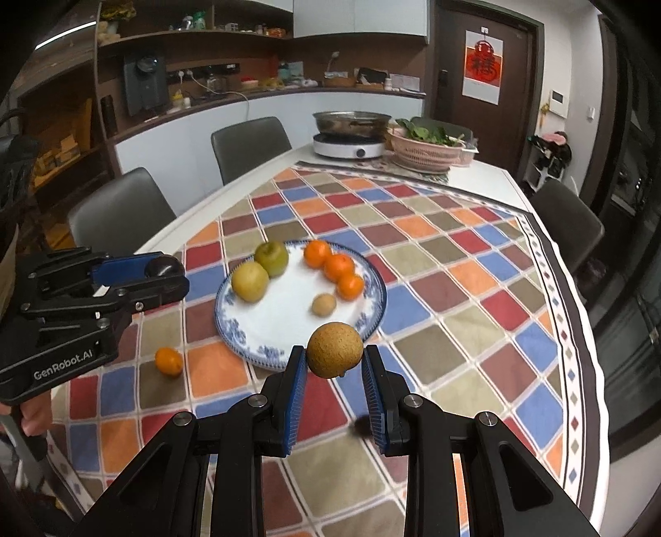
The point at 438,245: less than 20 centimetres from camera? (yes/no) No.
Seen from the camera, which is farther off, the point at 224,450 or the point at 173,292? The point at 173,292.
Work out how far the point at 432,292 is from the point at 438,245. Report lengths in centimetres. ~12.1 centimetres.
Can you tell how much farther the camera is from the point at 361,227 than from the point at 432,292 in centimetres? ~11.6 centimetres.
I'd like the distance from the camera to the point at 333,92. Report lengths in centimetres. ~154.5 centimetres.
